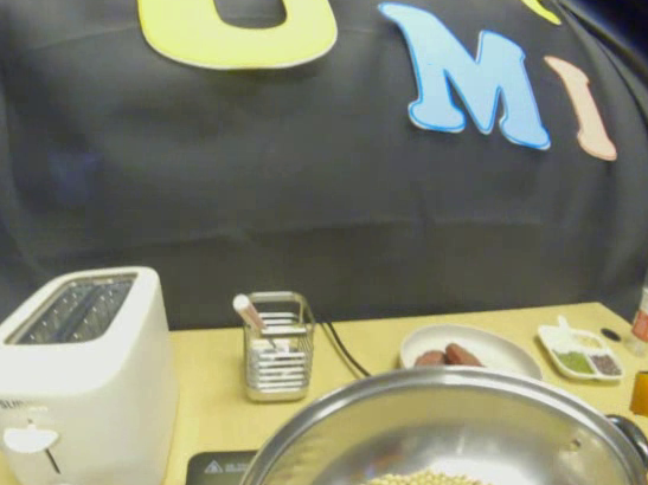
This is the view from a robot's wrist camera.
Query: Distance of the surface at (89, 464) from the lens, in centimeters?
Result: 17.3
Query: Is the induction cooktop located at (218, 471) or the surface at (69, 446) the nearer one?
Result: surface at (69, 446)
Query: What's the extra depth of the surface at (345, 156) beyond the surface at (49, 220), in centimeters?
Result: 14.9
Query: Need to know if the surface at (120, 305) is further from the camera than the surface at (371, 217). Write 1 for yes and 0 for no.
Result: 0
Query: The surface at (236, 128) is how far from the camera, in centimeters?
Result: 54.7
Query: Give an estimate of the distance between the induction cooktop located at (218, 471) and the surface at (49, 220). Report lengths in centimeters.
Result: 48.7
